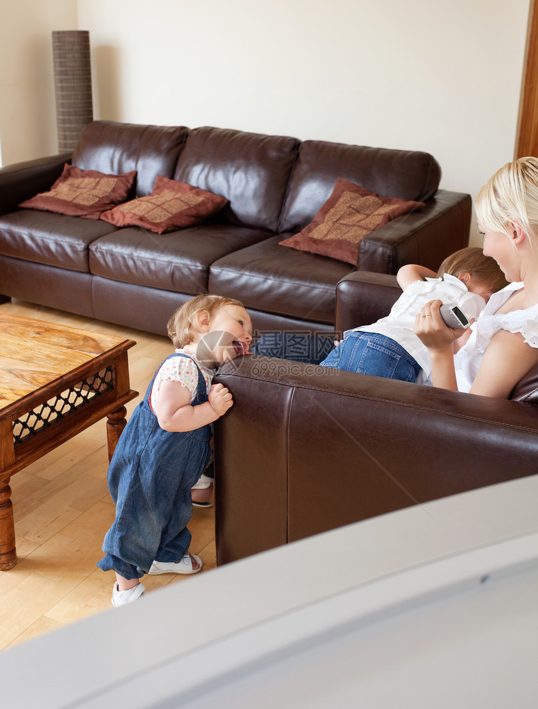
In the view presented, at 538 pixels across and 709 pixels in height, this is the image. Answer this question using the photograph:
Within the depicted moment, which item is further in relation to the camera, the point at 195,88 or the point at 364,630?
the point at 195,88

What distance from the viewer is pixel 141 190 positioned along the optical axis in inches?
145

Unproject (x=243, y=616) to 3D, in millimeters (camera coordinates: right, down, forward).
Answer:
(-14, 149, 380)

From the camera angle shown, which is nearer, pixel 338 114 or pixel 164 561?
pixel 164 561

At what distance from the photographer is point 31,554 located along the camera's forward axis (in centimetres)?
181

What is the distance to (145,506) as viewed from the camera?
1598 mm

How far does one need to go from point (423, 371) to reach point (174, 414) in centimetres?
66

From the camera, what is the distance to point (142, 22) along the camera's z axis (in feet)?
13.8

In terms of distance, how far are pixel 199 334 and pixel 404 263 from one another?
1.21 metres

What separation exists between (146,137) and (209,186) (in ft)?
1.74

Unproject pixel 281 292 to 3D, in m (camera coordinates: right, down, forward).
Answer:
(0.05, -0.25, 2.76)

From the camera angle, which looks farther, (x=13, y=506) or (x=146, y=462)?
(x=13, y=506)

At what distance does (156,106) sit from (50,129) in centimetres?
82

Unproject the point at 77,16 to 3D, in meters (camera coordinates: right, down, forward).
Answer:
(-1.27, -2.25, 4.46)

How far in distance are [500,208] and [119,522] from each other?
108cm

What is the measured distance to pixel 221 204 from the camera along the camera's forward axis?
3406mm

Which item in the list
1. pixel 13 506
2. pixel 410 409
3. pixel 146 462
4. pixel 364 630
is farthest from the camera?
pixel 13 506

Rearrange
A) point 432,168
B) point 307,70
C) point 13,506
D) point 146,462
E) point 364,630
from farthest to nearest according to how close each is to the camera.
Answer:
point 307,70, point 432,168, point 13,506, point 146,462, point 364,630

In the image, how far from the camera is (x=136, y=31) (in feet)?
13.9

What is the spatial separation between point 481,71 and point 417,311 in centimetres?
219

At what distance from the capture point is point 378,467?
1.32 meters

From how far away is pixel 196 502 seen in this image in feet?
6.76

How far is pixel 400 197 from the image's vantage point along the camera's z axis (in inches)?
121
